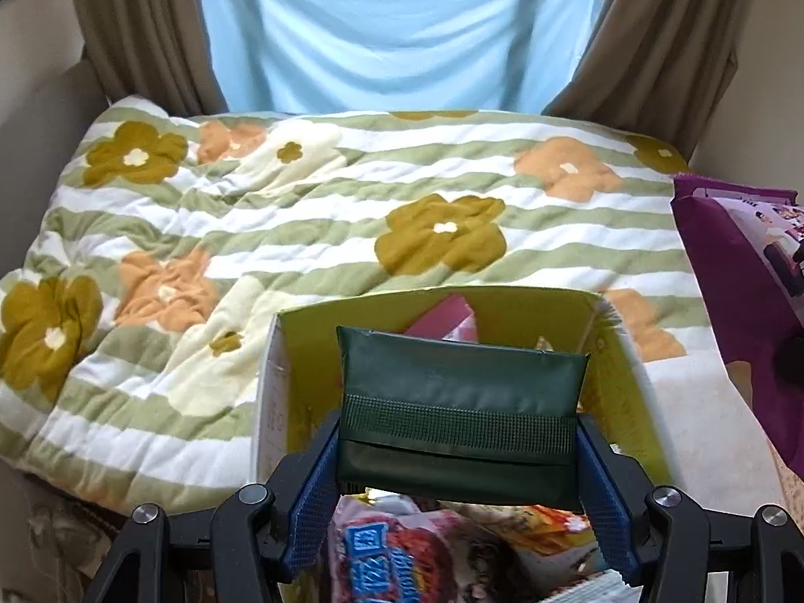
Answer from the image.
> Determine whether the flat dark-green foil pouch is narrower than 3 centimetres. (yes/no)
No.
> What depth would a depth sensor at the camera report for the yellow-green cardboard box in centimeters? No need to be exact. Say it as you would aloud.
Twenty-six centimetres.
